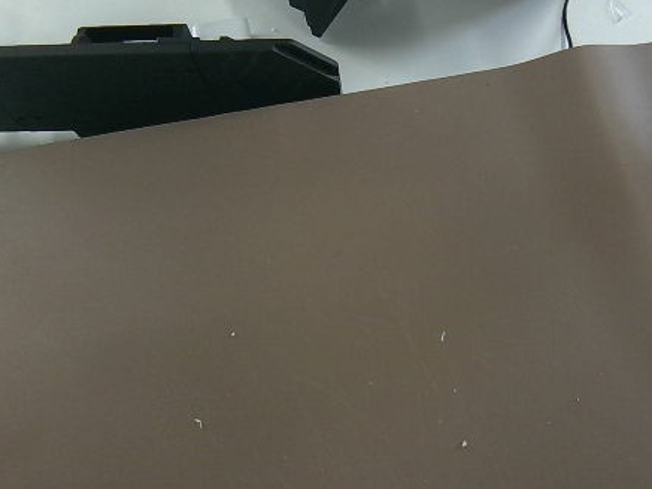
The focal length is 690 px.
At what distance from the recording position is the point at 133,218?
0.531 m

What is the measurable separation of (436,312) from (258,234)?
0.142 metres

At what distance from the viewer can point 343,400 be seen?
18.56 inches

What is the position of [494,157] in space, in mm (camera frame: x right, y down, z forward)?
(127, -66, 519)

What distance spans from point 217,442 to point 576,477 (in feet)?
0.774

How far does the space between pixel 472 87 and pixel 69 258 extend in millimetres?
334

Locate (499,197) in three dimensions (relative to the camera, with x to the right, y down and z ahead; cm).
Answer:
(12.8, -3.5, 50.8)

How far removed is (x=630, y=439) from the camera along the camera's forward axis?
444 millimetres

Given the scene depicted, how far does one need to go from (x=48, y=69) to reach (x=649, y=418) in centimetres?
50.3

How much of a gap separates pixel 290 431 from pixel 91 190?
0.791ft

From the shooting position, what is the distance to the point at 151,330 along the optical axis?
1.645ft

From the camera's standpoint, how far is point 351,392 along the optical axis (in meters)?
0.472

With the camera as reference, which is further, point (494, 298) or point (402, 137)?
point (402, 137)

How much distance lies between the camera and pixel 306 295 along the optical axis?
1.634 feet

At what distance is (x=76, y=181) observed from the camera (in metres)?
0.547

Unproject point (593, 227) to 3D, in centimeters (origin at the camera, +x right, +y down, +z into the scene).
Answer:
(19.3, -1.2, 49.3)

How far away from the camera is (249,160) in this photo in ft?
1.764

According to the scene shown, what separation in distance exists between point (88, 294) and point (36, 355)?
55mm

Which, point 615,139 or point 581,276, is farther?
point 615,139

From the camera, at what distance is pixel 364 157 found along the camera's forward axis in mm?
529

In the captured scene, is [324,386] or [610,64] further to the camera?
[610,64]
